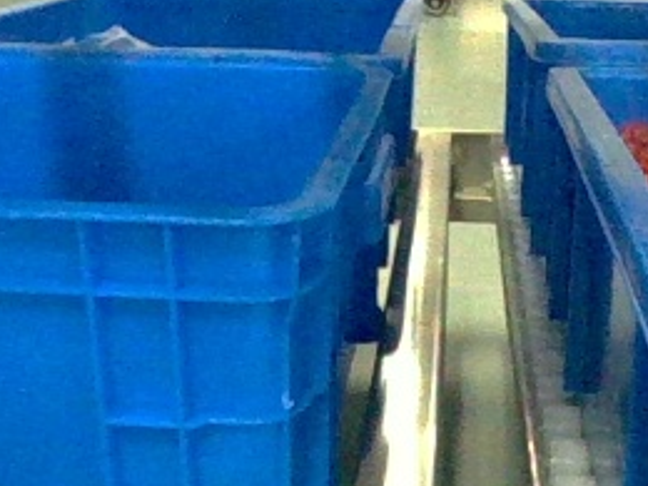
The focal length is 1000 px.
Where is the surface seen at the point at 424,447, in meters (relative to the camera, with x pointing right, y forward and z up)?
(0.048, 0.467, -0.097)

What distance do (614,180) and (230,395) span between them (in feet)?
0.537

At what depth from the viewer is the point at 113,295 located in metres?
0.333

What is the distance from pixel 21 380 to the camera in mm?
354

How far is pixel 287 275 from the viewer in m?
0.333

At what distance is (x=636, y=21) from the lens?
3.235ft

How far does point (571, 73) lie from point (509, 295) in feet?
0.578

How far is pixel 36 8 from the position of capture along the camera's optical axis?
0.927 meters

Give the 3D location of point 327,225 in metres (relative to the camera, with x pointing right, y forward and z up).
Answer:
(0.001, 0.344, 0.006)

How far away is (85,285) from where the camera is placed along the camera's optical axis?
1.093 feet

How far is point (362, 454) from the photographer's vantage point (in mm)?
458

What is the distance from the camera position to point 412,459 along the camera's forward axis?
45.5 centimetres

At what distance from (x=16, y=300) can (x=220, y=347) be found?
0.069 m

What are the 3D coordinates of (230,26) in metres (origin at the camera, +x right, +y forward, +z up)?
(-0.098, 1.090, 0.229)

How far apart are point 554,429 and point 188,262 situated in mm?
296

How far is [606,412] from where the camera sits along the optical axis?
53.1cm
